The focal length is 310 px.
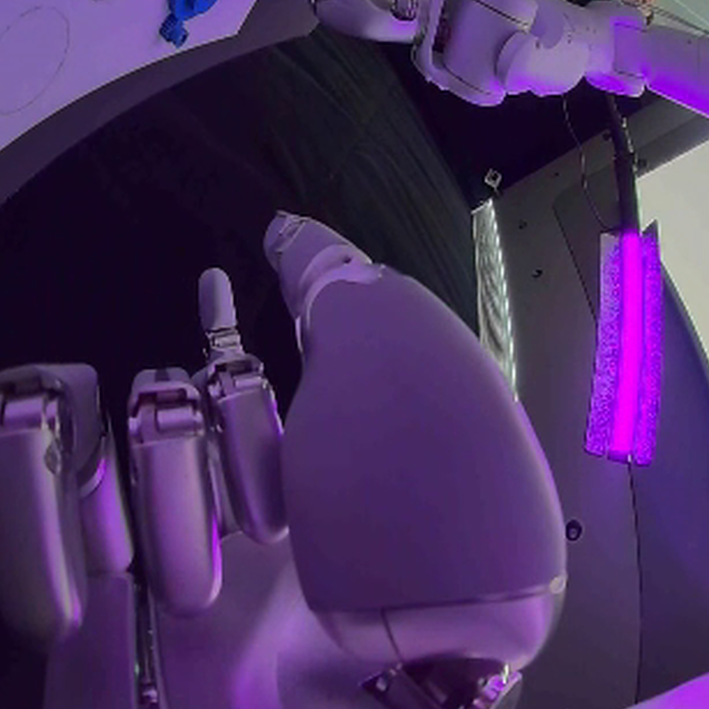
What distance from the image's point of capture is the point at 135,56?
18.1 centimetres

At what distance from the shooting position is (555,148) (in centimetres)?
222.8

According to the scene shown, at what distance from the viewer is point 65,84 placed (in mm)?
129

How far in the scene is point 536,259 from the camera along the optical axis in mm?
2055

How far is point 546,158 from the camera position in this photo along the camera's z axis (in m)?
2.303

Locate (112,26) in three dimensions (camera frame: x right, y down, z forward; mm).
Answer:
(-169, -195, 131)

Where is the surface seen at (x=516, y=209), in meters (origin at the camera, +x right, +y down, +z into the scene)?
(1.410, -0.966, 2.407)

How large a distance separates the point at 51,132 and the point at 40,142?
0.039 ft

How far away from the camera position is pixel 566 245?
189.7 cm

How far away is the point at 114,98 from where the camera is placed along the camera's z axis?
0.201 m

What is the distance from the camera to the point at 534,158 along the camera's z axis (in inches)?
92.55

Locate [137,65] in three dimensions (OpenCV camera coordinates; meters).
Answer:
(-0.194, -0.218, 0.193)

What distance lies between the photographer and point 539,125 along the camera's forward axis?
7.123 ft
